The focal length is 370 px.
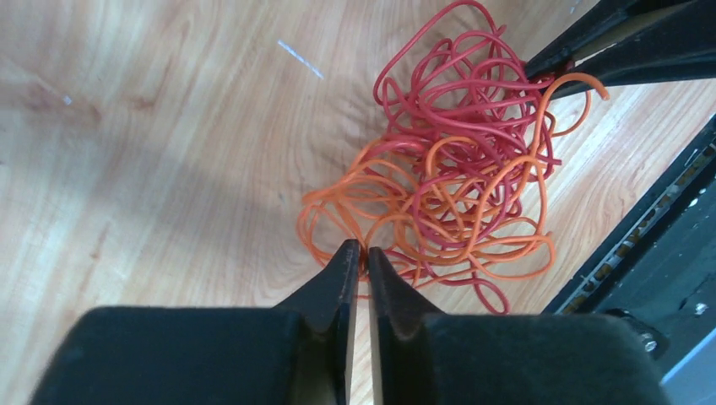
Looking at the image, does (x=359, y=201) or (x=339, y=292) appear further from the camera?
(x=359, y=201)

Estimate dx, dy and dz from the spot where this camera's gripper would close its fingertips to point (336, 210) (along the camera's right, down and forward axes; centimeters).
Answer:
(-1.3, -1.6, 3.3)

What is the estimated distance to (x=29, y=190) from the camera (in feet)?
0.491

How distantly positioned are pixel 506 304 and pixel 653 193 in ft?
0.407

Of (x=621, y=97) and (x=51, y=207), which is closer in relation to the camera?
(x=51, y=207)

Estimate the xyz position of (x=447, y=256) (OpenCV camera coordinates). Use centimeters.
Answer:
(3.8, 2.3, 16.5)

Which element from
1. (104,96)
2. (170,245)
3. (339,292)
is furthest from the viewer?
(170,245)

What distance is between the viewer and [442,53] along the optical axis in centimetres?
15.8

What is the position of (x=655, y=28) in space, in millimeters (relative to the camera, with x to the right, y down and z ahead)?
(85, -52, 105)

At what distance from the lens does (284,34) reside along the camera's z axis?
5.75 inches

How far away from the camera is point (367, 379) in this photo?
237 mm

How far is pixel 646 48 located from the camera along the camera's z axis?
108mm

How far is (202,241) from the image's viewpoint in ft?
0.574

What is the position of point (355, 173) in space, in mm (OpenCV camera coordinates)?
(-4, -15, 166)

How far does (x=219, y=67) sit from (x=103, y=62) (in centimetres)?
4.2

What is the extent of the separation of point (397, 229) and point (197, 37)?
11.7 cm

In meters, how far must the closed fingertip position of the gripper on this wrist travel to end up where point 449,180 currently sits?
0.046

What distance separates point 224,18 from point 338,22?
0.146 ft

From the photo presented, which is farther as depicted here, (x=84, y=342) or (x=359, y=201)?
(x=359, y=201)

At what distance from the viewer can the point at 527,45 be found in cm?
16.8

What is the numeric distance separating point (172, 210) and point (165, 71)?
0.061 meters

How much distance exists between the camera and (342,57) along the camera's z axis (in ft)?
0.506

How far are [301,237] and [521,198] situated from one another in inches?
4.81

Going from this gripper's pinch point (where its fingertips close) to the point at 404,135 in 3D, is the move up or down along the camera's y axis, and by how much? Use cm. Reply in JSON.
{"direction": "up", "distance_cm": 4.9}

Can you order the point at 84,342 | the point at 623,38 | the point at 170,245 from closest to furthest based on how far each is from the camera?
the point at 84,342 → the point at 623,38 → the point at 170,245

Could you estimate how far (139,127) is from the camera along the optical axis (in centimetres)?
14.9

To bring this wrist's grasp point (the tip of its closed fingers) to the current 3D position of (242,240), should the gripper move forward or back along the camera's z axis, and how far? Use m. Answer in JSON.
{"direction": "forward", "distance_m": 0.030}
